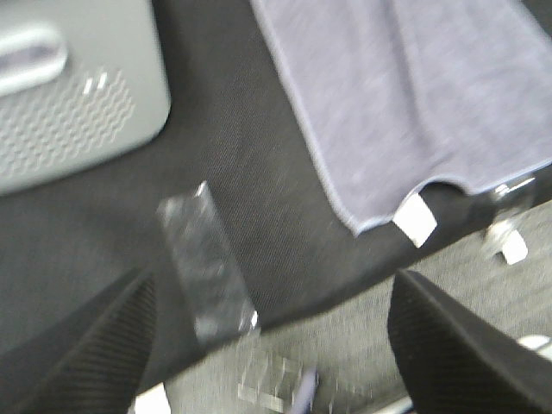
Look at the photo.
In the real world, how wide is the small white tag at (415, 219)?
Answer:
3.5 centimeters.
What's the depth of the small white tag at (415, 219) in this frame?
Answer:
37.4 centimeters.
